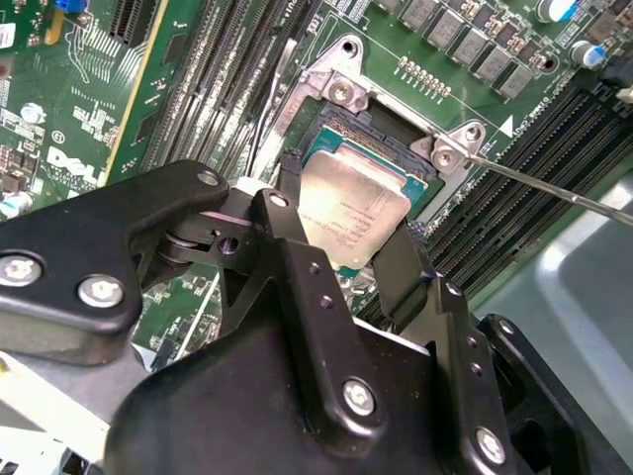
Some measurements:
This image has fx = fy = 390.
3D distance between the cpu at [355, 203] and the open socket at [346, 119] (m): 0.031
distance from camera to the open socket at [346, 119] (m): 0.144
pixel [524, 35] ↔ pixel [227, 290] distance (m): 0.126
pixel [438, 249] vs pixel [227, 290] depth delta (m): 0.068
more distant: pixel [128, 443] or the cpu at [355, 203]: cpu at [355, 203]
